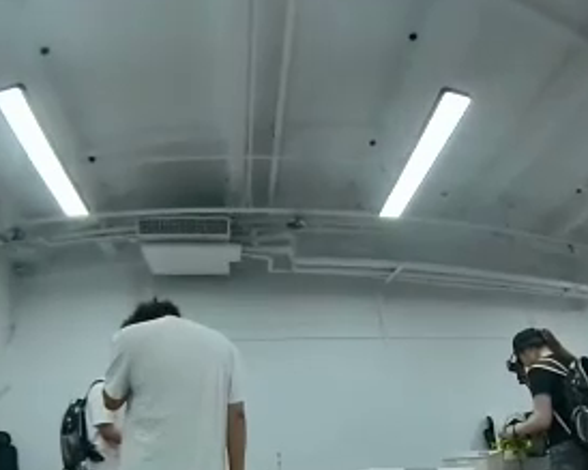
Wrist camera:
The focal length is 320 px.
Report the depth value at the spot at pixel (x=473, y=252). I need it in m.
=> 4.02 meters
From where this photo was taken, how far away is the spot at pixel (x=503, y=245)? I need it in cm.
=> 417 centimeters
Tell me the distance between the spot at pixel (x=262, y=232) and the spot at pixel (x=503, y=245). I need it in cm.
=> 329 centimeters
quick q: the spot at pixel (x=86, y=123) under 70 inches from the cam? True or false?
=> false
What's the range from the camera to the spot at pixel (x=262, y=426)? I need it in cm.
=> 266 centimeters
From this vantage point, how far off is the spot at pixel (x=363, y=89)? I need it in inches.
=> 105 inches
